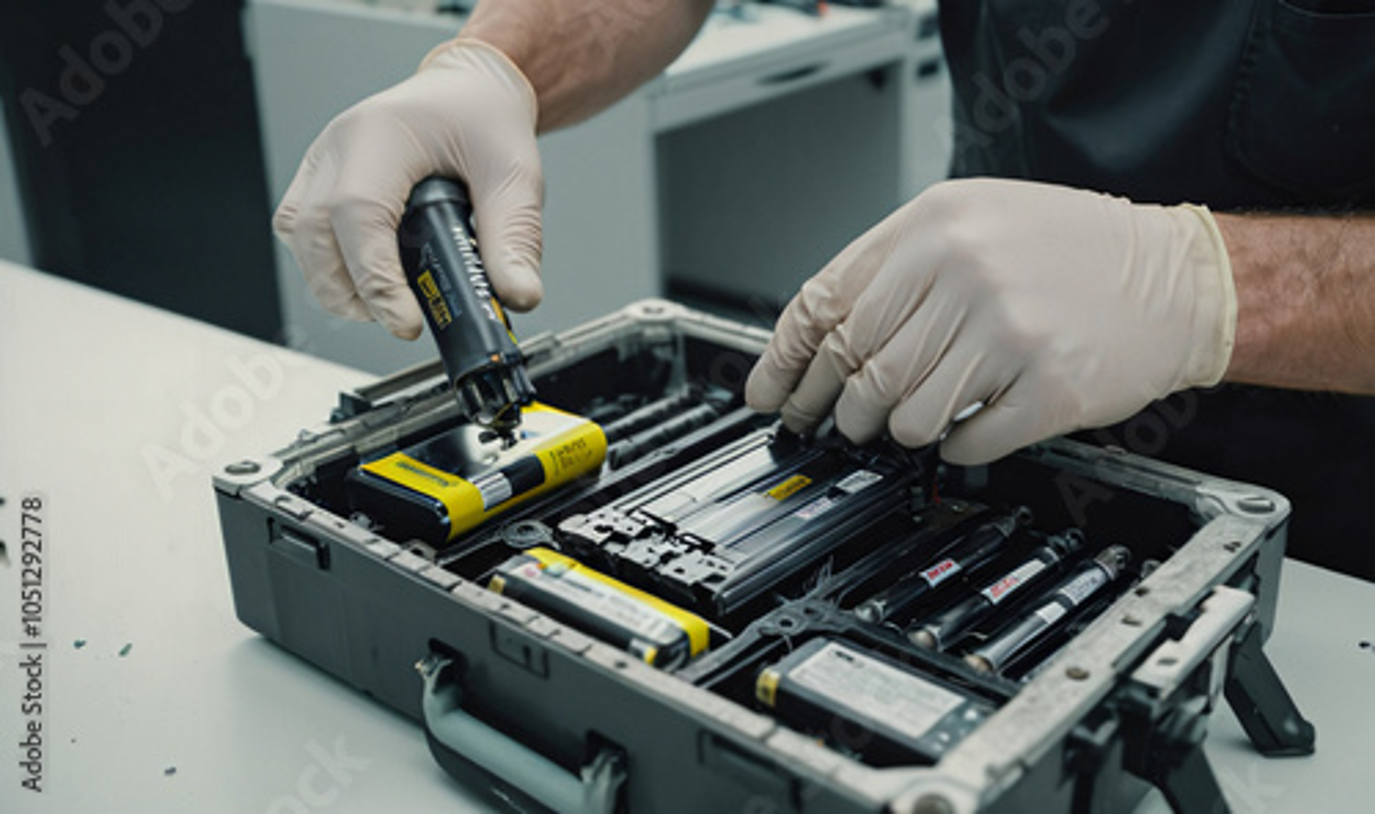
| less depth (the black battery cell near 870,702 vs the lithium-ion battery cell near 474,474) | black battery cell |
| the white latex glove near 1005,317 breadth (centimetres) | 9.2 |
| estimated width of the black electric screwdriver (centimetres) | 2.6 |
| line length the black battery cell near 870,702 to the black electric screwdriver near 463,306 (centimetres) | 22.4 |
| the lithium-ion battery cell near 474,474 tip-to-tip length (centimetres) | 9.1 |
